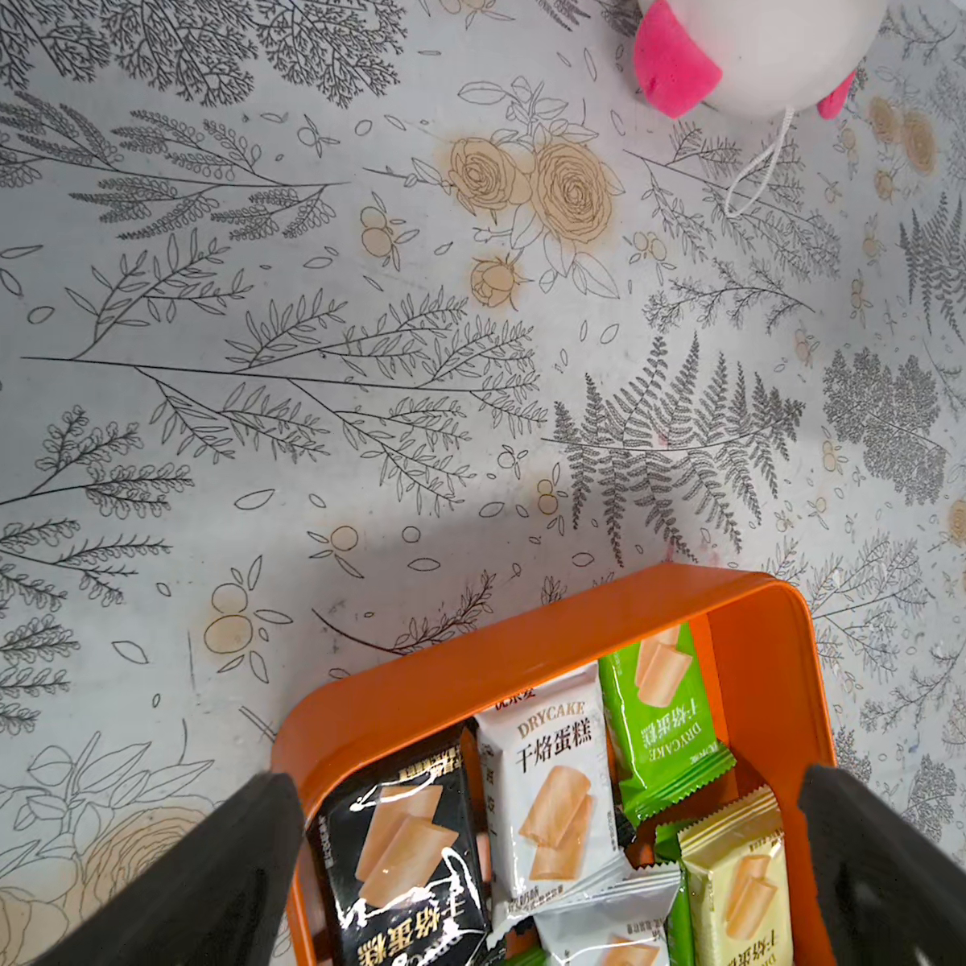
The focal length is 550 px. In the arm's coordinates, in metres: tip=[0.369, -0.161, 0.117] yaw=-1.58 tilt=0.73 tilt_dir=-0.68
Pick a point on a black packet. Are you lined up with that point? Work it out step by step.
Black packet: pixel (430, 927)
Spot straight below the gripper: (445, 712)
Offset right in the image ≈ 0.005 m (measured parallel to the ground, though from here the point appears left of the landing spot)
Offset up in the image ≈ -0.064 m
Image right, in the arm's axes = (cos(yaw), sin(yaw)) = (cos(-1.58), sin(-1.58)) = (-0.009, -1.000)
Image up, in the arm's axes = (-sin(yaw), cos(yaw)) = (1.000, -0.009)
Move = offset right × image right + offset up × image up = 0.005 × (-0.009, -1.000) + (-0.064) × (1.000, -0.009) = (-0.064, -0.004) m
Goal = tip + move = (0.369, -0.161) + (-0.064, -0.004) = (0.305, -0.165) m
Length of the move = √((-0.064)² + (-0.004)²) = 0.064 m
Lined up (within 0.02 m)? 0.064 ≥ 0.02, so no
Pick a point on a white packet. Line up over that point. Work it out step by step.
White packet: pixel (559, 856)
Spot straight below the gripper: (445, 712)
Offset right in the image ≈ 0.045 m
Offset up in the image ≈ -0.054 m
Image right, in the arm's axes = (cos(yaw), sin(yaw)) = (cos(-1.58), sin(-1.58)) = (-0.009, -1.000)
Image up, in the arm's axes = (-sin(yaw), cos(yaw)) = (1.000, -0.009)
Move = offset right × image right + offset up × image up = 0.045 × (-0.009, -1.000) + (-0.054) × (1.000, -0.009) = (-0.054, -0.045) m
Goal = tip + move = (0.369, -0.161) + (-0.054, -0.045) = (0.315, -0.206) m
Length of the move = √((-0.054)² + (-0.045)²) = 0.070 m
Lined up before moving (within 0.02 m)? 0.070 ≥ 0.02, so no
